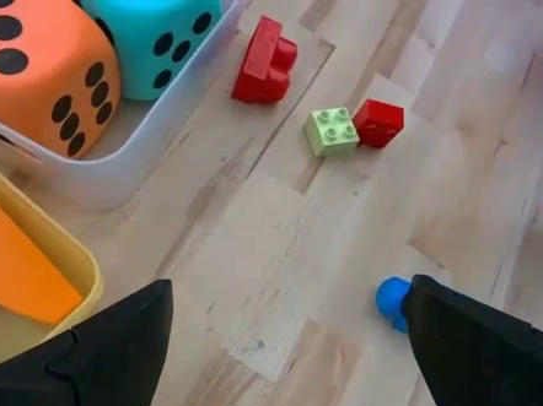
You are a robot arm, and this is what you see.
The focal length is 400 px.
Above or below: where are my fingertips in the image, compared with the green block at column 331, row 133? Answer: below
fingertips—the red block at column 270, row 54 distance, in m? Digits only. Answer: 0.249
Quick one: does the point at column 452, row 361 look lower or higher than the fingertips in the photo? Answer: lower
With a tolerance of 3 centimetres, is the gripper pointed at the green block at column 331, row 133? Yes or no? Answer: no
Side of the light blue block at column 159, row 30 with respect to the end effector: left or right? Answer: left
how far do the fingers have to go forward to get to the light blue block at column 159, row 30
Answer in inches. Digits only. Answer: 6.6
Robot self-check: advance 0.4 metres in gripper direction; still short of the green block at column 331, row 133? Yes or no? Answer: no
